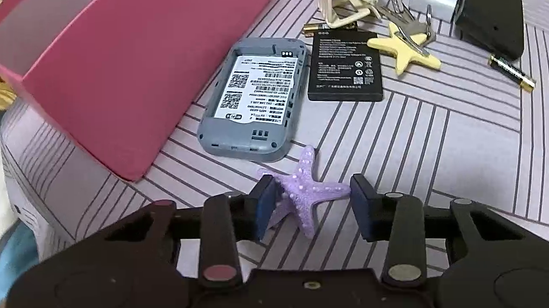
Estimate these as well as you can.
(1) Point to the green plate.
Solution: can't see any green plate
(2) Does this frame include the cream clip? Return a boolean.
Solution: true
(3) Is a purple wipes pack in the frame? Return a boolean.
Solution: false
(4) the black battery pack, width
Report lengths in millimeters.
Solution: about 50 mm
(5) What depth does the camera see the small battery near (512, 71) at? Report lengths in millimeters.
Solution: about 206 mm
